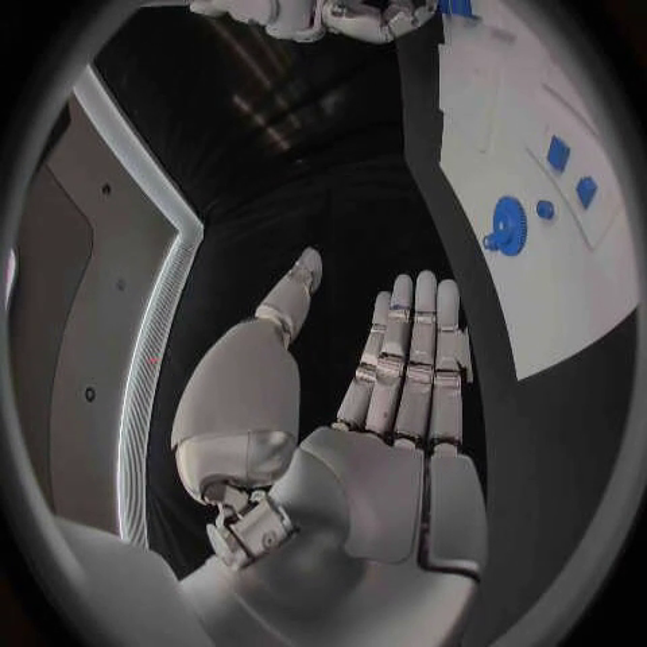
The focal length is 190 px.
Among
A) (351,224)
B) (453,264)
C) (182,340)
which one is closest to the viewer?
(453,264)

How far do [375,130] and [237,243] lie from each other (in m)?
1.103

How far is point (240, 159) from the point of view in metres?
1.060

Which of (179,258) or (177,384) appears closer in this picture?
(177,384)

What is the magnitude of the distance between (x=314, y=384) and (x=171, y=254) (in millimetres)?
1635

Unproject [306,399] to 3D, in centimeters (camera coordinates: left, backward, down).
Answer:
(7.2, -67.2, 22.9)

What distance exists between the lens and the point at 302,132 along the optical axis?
90.9 cm

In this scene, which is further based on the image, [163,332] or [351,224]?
[163,332]

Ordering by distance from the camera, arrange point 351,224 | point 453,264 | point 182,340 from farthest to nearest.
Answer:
point 182,340, point 351,224, point 453,264

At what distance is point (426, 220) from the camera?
0.723 metres

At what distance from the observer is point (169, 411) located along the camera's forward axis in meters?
0.978

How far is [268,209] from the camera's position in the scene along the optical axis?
3.870 feet

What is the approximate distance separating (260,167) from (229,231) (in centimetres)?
48.1

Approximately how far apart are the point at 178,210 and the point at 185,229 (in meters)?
0.178

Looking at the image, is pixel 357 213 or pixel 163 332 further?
pixel 163 332

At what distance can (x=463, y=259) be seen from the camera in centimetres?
30.6

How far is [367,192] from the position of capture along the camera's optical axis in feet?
2.945

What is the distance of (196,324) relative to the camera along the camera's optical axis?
111.1 centimetres

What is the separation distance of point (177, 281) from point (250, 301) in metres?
1.014

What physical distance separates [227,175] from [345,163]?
3.076 feet

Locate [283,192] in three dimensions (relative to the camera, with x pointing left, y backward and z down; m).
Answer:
(0.305, -1.184, -0.770)

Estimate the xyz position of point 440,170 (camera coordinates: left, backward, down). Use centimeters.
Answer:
(-25.8, -30.9, -27.7)

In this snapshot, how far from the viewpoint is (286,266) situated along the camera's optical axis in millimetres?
931
